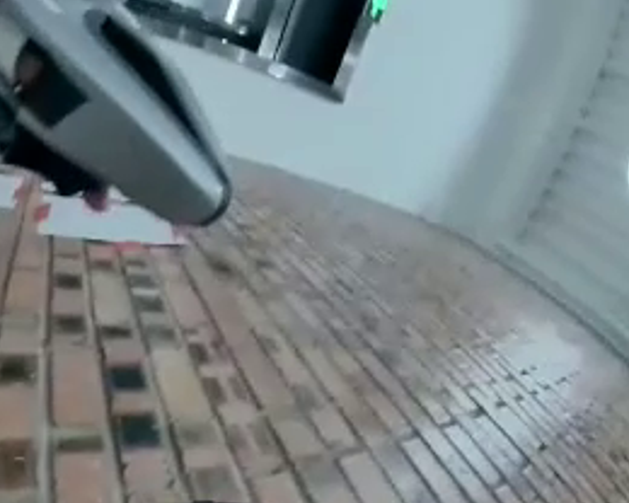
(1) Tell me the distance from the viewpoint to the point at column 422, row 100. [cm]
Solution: Roughly 265.8 cm
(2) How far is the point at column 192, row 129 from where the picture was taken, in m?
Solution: Roughly 0.120 m
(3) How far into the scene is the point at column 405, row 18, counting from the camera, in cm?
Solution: Roughly 237.7 cm
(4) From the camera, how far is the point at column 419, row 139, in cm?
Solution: Roughly 276.6 cm
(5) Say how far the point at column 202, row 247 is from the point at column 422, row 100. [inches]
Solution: Roughly 94.6 in
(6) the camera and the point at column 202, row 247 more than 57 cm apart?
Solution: Yes
